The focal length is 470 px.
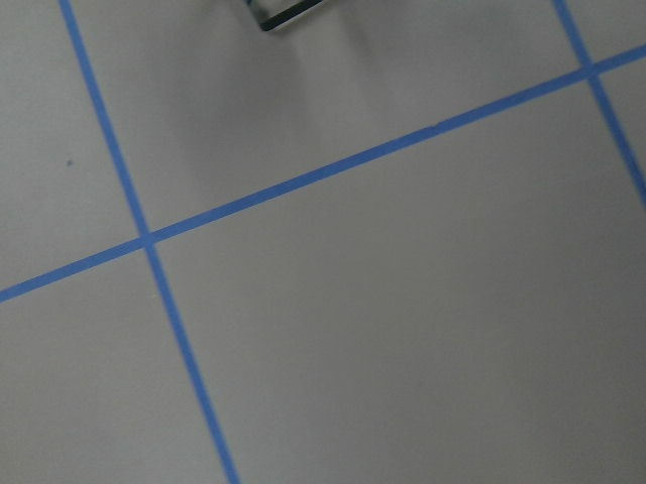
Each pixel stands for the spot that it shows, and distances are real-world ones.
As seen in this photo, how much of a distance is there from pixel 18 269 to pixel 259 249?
22.5cm

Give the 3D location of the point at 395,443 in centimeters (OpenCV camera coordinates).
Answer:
(6.1, 16.8, 39.4)

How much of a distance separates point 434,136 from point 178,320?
27.3 centimetres

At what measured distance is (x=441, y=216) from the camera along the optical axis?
396 millimetres

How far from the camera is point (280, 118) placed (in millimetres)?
411

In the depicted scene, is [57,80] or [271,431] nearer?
[271,431]

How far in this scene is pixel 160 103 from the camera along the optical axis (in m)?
0.420

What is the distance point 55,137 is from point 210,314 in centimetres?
21.7

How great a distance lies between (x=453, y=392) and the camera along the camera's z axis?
39.1cm

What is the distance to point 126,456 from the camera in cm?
41.3

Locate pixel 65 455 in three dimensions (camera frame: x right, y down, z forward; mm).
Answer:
(-231, 190, 418)

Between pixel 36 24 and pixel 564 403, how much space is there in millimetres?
575

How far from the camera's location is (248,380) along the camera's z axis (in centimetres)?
40.6

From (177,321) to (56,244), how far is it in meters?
0.133

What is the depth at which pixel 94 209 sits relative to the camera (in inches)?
16.63

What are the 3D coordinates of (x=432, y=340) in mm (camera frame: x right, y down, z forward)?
(92, 81, 393)

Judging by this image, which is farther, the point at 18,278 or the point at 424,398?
the point at 18,278

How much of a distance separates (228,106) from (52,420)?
1.061 feet

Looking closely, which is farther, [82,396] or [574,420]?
[82,396]

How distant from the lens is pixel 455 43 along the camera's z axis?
0.400m

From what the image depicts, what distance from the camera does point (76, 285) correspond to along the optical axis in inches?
16.60
